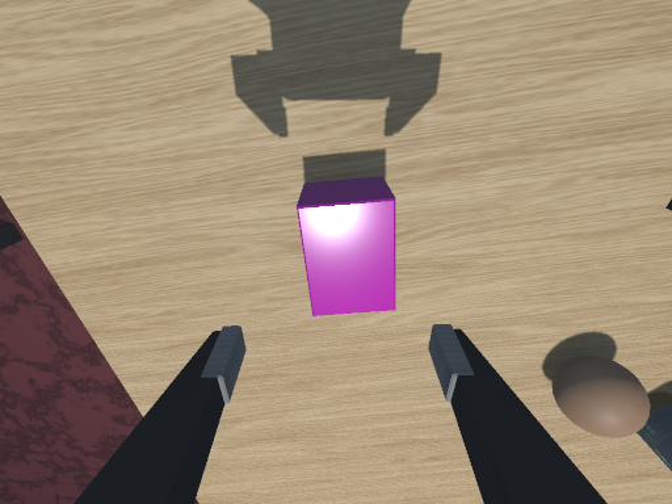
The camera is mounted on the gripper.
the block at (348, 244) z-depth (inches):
7
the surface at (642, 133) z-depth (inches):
8
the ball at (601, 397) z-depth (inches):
10
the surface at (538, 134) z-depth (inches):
8
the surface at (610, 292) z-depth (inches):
11
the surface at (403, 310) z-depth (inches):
11
